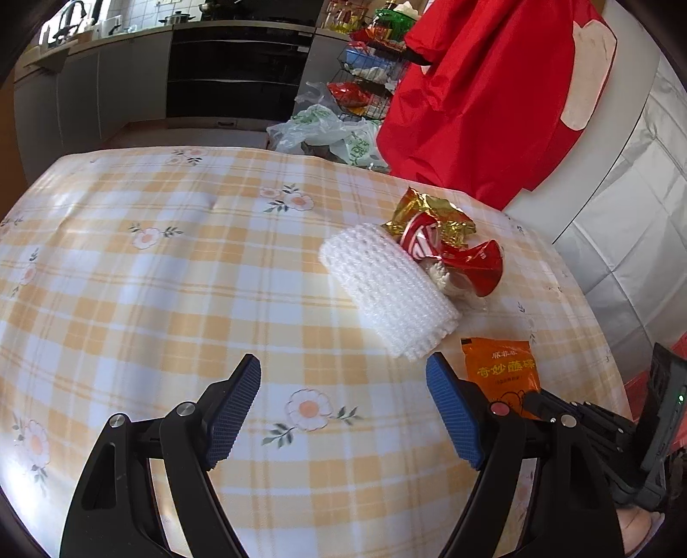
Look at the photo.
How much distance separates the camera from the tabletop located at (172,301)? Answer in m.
0.179 m

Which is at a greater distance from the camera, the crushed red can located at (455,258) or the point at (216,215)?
the point at (216,215)

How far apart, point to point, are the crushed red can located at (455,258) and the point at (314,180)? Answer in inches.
8.8 in

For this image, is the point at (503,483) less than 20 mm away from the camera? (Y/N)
N

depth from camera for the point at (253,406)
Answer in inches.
6.1 in

